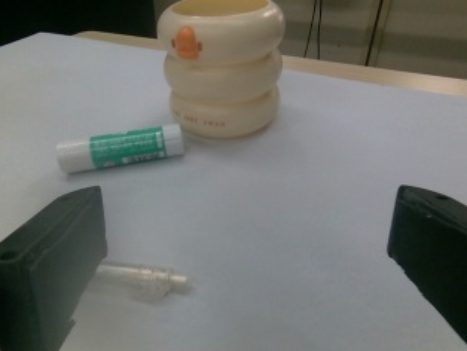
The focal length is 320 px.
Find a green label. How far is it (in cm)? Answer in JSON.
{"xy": [134, 146], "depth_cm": 24.9}
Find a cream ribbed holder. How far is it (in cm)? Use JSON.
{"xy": [219, 34], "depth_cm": 22.3}
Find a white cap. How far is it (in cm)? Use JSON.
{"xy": [171, 130], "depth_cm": 25.4}
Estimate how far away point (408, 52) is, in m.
1.263
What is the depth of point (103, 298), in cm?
17.1
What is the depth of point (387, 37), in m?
1.268
